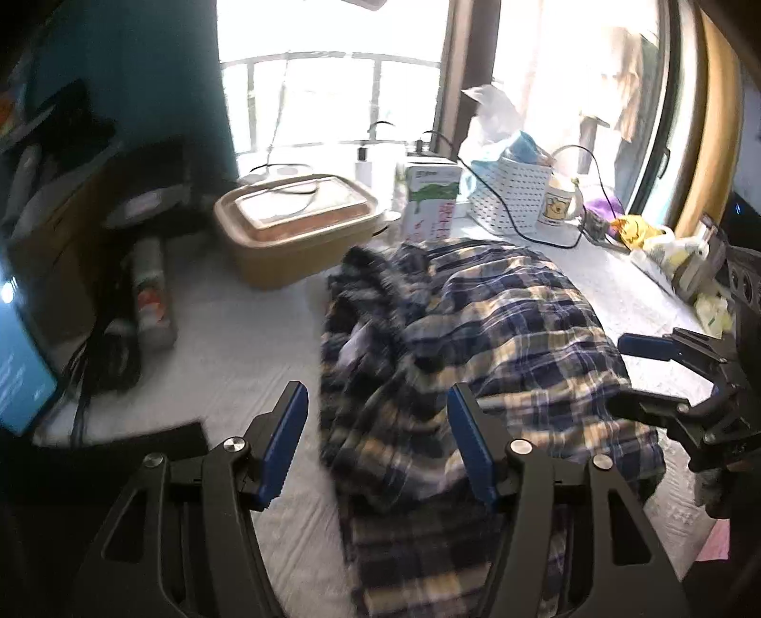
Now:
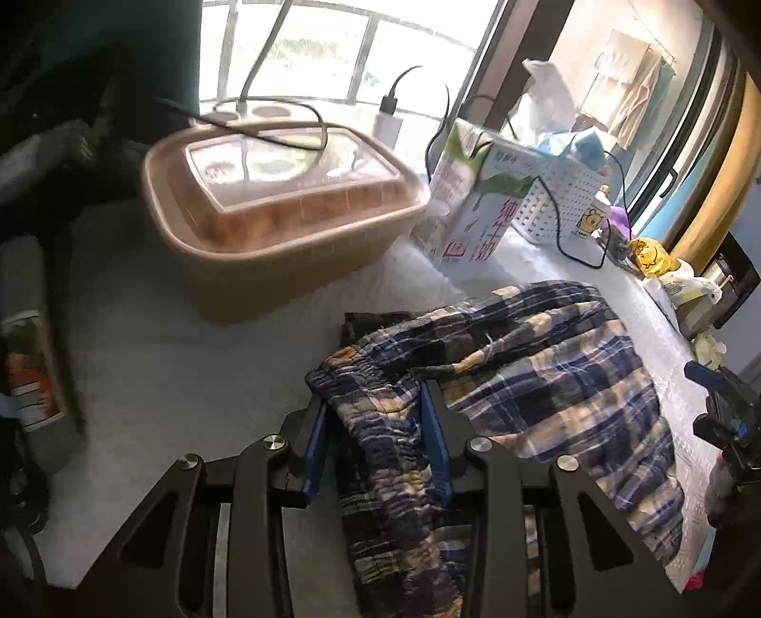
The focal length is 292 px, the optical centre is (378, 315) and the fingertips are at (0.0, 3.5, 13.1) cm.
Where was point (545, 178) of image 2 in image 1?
[490, 180]
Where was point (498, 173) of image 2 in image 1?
[425, 185]
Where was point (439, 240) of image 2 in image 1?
[400, 238]
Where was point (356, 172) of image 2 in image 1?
[337, 201]
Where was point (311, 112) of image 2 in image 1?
[310, 169]
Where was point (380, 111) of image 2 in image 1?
[358, 159]
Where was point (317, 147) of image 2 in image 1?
[312, 191]
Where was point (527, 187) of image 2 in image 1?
[455, 190]
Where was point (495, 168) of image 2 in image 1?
[420, 182]
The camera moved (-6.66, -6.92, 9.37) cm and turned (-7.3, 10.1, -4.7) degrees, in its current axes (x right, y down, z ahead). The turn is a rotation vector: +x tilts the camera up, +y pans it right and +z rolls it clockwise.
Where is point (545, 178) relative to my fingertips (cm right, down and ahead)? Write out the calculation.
Match in image 1: (490, 180)
Lens distortion: too large to triangulate
Estimated depth ≈ 24.0 cm
Right of the camera ≈ 17.2 cm
Down from the camera ≈ -14.1 cm
Offset = (right, down, depth) - fingertips = (17.2, -14.1, 24.0) - (0.0, 3.5, 13.1) = (17.2, -17.6, 10.9) cm
If I closed now, would that point be between the fingertips? no
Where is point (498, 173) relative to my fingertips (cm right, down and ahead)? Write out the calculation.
Match in image 1: (425, 185)
Lens distortion: too large to triangulate
Estimated depth ≈ 16.7 cm
Right of the camera ≈ 8.1 cm
Down from the camera ≈ -9.5 cm
Offset = (right, down, depth) - fingertips = (8.1, -9.5, 16.7) - (0.0, 3.5, 13.1) = (8.1, -13.0, 3.6) cm
If I closed now, would that point be between the fingertips? no
